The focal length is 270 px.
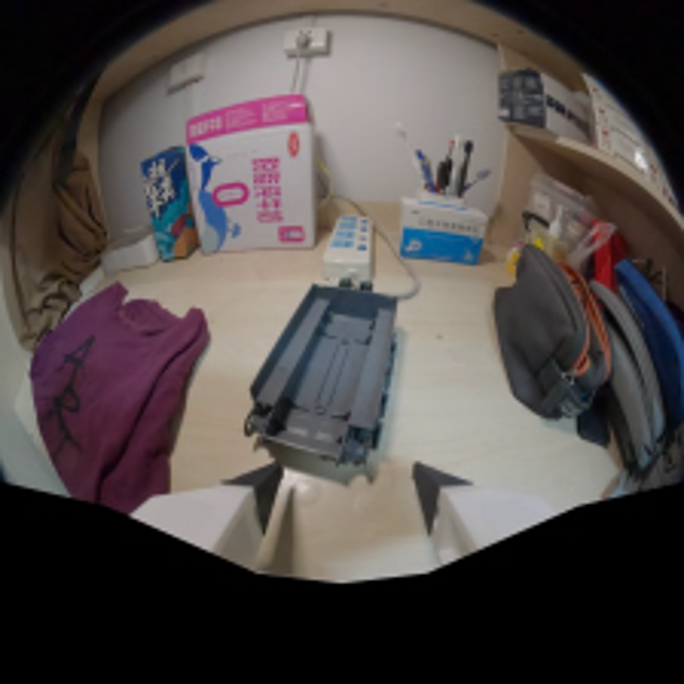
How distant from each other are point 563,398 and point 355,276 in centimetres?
29.0

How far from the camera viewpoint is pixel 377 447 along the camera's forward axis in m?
0.191

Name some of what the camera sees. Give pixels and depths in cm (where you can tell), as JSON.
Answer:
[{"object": "back wall", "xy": [383, 108]}, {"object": "desk", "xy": [459, 389], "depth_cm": 23.6}, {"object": "vehicle", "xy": [325, 377], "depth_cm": 23.0}]

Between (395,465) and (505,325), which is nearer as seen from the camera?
(395,465)

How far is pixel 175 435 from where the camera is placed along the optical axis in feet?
0.634

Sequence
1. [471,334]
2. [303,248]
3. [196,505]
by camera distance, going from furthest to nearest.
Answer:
[303,248], [471,334], [196,505]

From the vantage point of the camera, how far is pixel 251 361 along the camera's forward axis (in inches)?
10.17

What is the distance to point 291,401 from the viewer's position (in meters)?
0.209

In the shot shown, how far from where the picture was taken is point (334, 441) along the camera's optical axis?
0.186 meters

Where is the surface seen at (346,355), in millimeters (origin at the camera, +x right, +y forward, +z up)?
(4, 249, -11)

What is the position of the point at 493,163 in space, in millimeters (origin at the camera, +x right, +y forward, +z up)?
(341, 420, 409)

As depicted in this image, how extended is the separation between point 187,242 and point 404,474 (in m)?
0.526

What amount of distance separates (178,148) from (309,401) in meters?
0.511

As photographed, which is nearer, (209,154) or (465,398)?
(465,398)

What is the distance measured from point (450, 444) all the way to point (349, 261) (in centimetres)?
25.6

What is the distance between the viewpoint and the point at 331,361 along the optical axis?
243 mm

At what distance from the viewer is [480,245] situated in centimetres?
39.0

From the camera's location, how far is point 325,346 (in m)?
0.256
